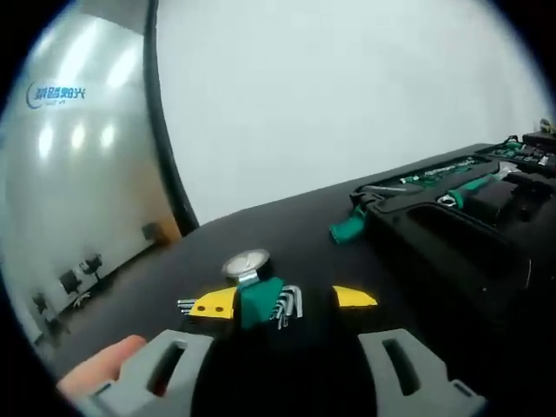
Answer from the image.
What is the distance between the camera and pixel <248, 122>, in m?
Somewhere near 0.501 m.
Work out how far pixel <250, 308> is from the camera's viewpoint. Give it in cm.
Roughly 12.7 cm.
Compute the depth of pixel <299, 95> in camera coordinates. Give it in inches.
That's 18.2 in.
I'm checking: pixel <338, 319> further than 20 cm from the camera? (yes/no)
No.
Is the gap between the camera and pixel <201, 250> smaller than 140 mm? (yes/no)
No.
